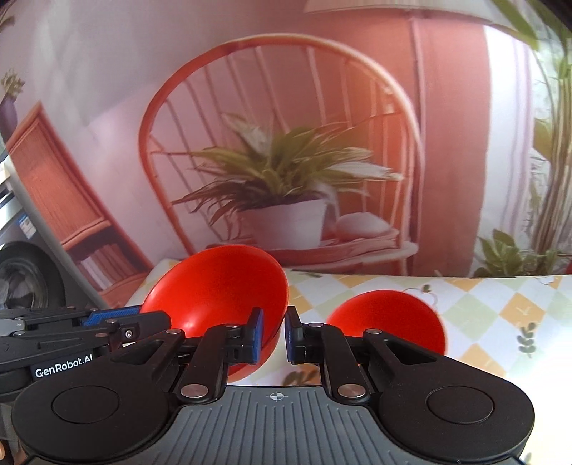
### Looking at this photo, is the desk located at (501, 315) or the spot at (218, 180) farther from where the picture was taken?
the spot at (218, 180)

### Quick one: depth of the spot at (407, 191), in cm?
35.9 centimetres

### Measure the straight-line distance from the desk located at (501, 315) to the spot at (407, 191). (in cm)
22.4 centimetres

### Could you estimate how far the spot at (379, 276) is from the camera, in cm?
35.9 centimetres

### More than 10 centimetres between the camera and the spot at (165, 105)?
yes

